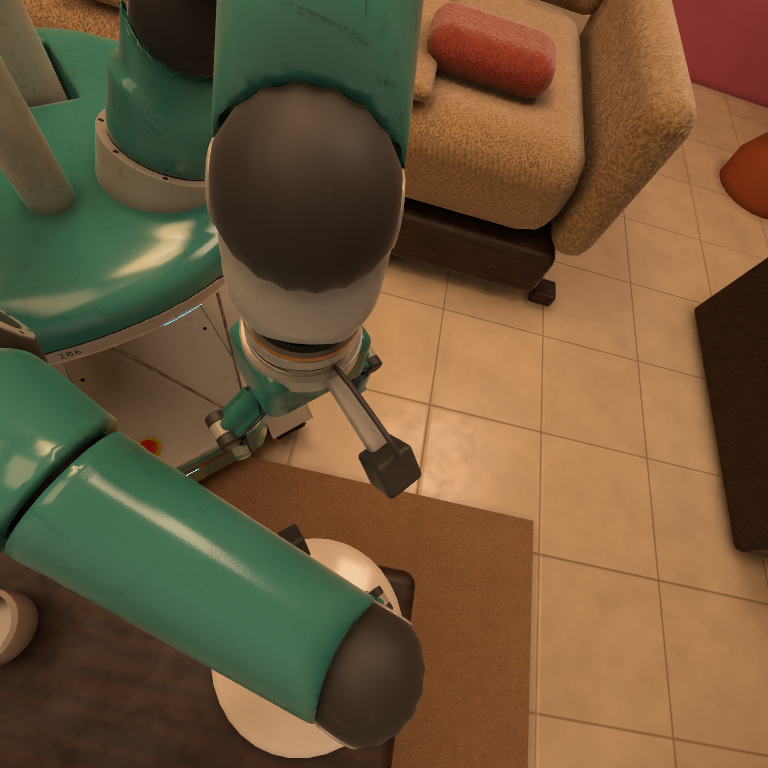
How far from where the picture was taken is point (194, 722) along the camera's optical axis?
19.69 inches

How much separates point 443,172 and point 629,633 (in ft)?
4.091

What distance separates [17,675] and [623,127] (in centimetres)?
140.9

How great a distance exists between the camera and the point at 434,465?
118.9cm

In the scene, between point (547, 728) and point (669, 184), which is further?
point (669, 184)

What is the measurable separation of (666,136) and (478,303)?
64.8cm

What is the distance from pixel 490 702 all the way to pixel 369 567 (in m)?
0.651

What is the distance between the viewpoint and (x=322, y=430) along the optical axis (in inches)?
46.08

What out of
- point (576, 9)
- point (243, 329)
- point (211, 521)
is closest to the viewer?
point (211, 521)

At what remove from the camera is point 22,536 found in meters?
0.191

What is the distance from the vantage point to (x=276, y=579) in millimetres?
224

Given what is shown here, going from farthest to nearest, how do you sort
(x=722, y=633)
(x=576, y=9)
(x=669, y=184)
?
(x=669, y=184) > (x=576, y=9) > (x=722, y=633)

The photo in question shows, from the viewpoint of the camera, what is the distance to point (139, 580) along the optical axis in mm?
201

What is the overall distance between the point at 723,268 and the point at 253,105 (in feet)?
7.138

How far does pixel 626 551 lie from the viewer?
1.191 metres

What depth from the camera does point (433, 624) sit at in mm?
1019

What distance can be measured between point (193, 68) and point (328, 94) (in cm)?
41.7

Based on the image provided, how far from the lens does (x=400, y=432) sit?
3.970ft

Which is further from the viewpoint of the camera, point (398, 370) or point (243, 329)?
point (398, 370)

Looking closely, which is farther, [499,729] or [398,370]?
[398,370]

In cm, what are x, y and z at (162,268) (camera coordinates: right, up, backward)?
(-25.6, 13.4, -51.1)

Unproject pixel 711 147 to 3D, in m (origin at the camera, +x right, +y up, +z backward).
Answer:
(1.576, 1.138, -2.123)

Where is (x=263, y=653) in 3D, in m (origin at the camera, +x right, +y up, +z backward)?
(-0.058, -0.130, -0.213)
